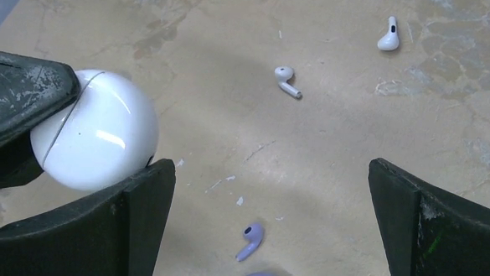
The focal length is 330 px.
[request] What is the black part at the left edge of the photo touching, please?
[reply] A glossy, rounded white object
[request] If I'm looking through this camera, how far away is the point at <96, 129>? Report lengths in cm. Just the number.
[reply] 12.2
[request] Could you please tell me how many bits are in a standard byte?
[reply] Eight bits
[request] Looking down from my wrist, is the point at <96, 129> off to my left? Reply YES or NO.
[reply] YES.
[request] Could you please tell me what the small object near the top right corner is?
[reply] It is a white wireless earbud.
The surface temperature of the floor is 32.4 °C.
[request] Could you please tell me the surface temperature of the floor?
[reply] 32.4 °C
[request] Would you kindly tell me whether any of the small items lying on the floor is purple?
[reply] Yes, there is a purple item on the floor.
